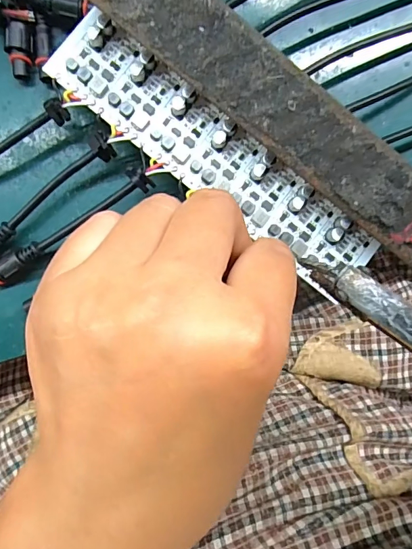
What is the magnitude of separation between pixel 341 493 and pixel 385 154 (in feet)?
0.592

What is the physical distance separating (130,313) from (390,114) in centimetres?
19.1

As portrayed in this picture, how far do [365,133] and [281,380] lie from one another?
18.1 centimetres

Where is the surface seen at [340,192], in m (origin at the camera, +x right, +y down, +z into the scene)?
(0.059, -0.036, 0.175)

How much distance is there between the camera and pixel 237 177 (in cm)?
19.1

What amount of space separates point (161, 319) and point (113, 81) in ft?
0.439

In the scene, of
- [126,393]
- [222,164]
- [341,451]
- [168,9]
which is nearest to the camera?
[126,393]

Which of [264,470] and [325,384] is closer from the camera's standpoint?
[264,470]

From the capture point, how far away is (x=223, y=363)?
3.84 inches

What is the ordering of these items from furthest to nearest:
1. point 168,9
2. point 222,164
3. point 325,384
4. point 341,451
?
point 325,384, point 341,451, point 222,164, point 168,9

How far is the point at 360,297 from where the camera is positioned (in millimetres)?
155

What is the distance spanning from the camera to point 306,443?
22.8 cm

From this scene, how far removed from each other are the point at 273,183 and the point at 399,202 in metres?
0.056

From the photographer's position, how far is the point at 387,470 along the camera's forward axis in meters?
0.236

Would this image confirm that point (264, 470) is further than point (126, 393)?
Yes

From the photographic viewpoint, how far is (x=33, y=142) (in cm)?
20.2

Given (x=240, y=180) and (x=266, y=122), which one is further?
(x=240, y=180)

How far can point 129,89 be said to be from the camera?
0.606 ft

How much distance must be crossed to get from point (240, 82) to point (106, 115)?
0.207ft

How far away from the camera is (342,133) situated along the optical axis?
0.546 feet

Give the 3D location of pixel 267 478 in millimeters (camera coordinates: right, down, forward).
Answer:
(34, 114, 222)

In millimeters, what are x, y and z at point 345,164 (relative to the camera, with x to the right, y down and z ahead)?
(59, -47, 170)

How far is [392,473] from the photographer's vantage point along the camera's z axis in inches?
9.23
